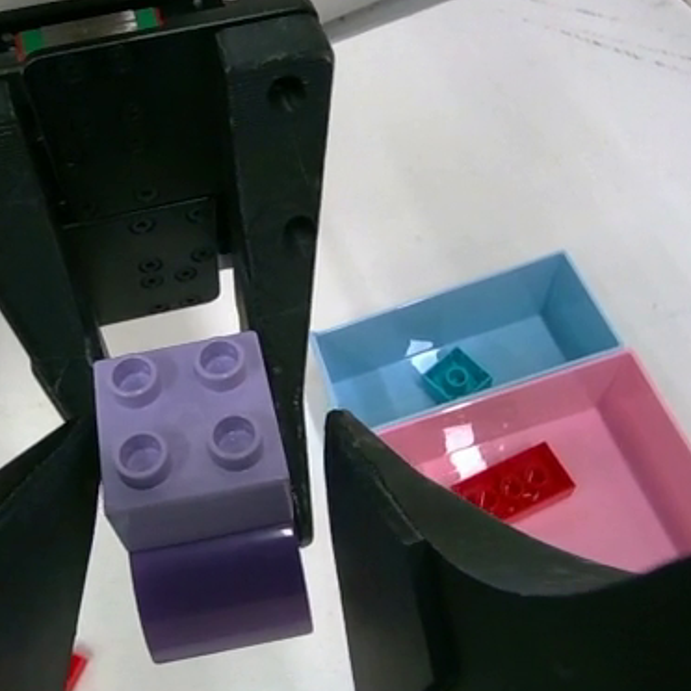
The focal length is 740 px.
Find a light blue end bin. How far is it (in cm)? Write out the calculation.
Pixel: (528, 320)
Edge pixels: (328, 386), (593, 300)
Size in the image = sqrt((593 - 328)^2 + (386 - 300)^2) = 279 px
True size: about 17.8 cm
Depth = focal length * true size / size in the image = 740 * 17.8 / 279 = 47.2 cm
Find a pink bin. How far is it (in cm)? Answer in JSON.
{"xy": [645, 506], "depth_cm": 42.9}
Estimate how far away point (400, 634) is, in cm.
6.5
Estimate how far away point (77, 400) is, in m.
0.172
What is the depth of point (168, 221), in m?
0.187
